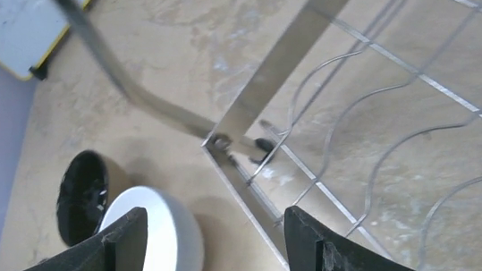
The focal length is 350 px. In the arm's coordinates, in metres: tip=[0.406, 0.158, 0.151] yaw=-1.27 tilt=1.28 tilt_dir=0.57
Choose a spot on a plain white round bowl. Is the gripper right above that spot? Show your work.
Plain white round bowl: at (174, 244)
Going straight down, the gripper lands at: (347, 238)
Gap right in the picture ≈ -0.108 m
Gap up in the picture ≈ -0.001 m
Picture right, in the arm's axes = (cos(yaw), sin(yaw)) = (cos(-1.27), sin(-1.27)) = (0.296, -0.955)
Picture up, in the arm's axes = (-sin(yaw), cos(yaw)) = (0.955, 0.296)
Move = gap right · picture right + gap up · picture up = -0.108 · (0.296, -0.955) + (-0.001) · (0.955, 0.296) = (-0.033, 0.103) m
Target = tip + move = (0.406, 0.158) + (-0.033, 0.103) = (0.373, 0.261) m
Distance to move = √((-0.033)² + 0.103²) = 0.108 m
Lined up (within 0.02 m)? 0.108 ≥ 0.02, so no
